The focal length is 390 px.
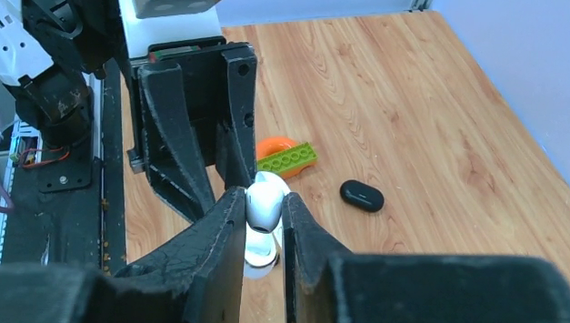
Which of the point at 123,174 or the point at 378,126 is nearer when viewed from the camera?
the point at 123,174

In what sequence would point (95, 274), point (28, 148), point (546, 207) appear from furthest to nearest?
point (546, 207) → point (28, 148) → point (95, 274)

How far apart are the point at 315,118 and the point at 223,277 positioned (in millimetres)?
605

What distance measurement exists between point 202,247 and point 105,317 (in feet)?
0.180

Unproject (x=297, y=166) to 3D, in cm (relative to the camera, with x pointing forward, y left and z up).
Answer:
(58.7, -1.9, -0.6)

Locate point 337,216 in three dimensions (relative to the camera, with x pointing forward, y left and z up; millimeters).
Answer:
(578, -78, -80)

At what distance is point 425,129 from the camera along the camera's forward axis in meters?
0.691

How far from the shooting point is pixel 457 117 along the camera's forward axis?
0.716 m

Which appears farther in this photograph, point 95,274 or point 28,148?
point 28,148

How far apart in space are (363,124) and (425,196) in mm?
162

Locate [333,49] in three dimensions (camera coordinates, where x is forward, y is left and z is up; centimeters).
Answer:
(78.4, -9.8, 22.6)

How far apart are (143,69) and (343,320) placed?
202mm

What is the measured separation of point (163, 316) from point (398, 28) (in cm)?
89.8

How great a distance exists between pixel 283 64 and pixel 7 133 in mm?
475

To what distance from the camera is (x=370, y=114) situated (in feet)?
2.286

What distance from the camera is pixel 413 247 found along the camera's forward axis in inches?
22.21

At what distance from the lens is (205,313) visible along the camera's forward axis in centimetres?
6.6

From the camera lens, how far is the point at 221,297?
82mm

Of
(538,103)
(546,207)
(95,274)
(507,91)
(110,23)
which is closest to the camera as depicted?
(95,274)

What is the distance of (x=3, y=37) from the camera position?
1.402ft

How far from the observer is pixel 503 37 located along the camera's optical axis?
74.1cm

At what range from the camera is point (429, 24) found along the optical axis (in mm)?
869

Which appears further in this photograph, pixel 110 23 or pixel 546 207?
pixel 546 207
